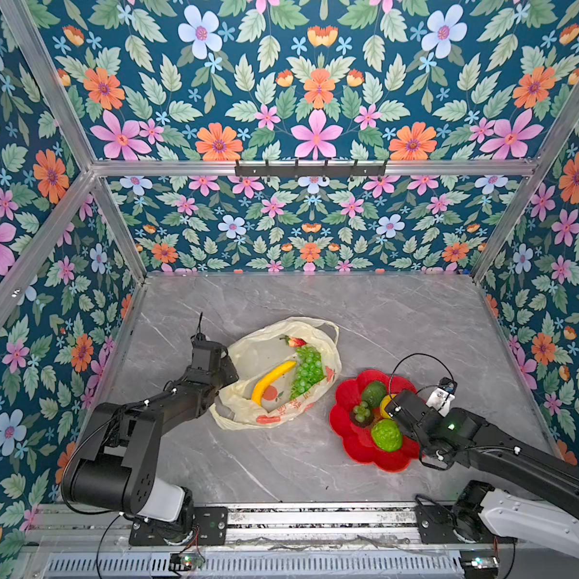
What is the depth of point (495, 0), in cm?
69.0
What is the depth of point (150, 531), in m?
0.749
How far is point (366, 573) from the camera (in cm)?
70.6
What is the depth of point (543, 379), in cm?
96.1
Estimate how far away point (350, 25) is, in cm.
71.5
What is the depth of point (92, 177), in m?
0.943
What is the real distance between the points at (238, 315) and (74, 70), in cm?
71.9
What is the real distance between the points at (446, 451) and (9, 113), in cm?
103.2
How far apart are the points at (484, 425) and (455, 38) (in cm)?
76.4
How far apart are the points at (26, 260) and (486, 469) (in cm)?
92.4
